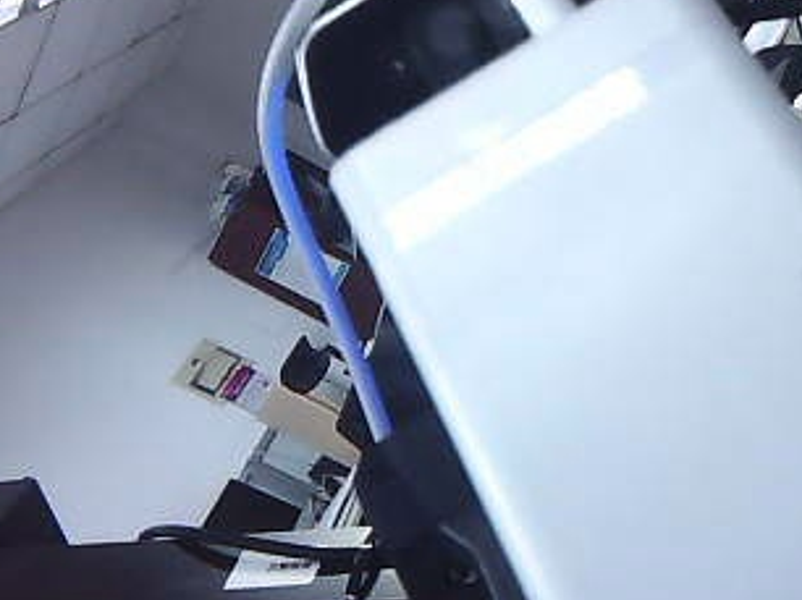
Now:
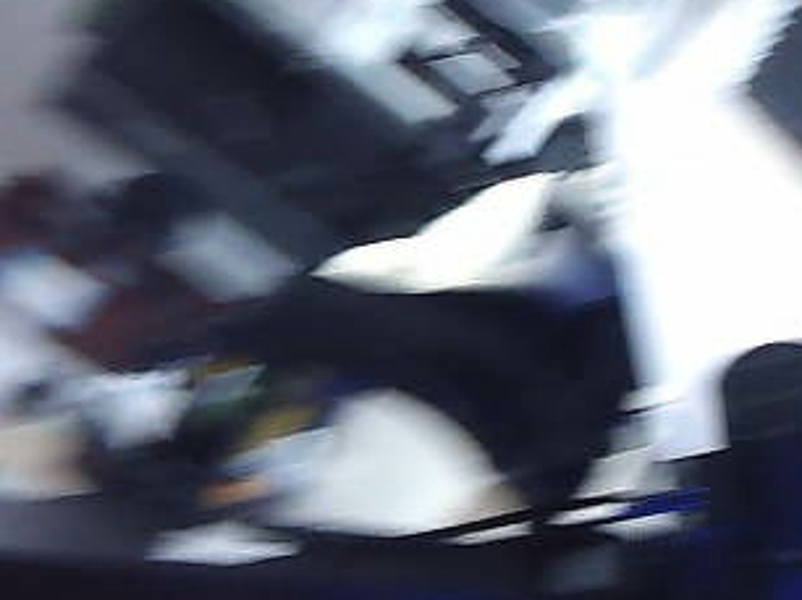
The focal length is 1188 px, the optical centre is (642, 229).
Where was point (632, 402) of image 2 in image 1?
out of view
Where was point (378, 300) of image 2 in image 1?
hidden
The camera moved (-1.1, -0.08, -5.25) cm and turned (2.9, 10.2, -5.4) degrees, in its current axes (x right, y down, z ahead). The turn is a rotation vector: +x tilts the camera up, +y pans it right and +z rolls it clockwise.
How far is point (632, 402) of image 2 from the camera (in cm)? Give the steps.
In image 1: out of view, so can't triangulate
Depth ≈ 196.9 cm
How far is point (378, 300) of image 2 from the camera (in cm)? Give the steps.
In image 1: hidden, so can't triangulate
Depth ≈ 188.5 cm
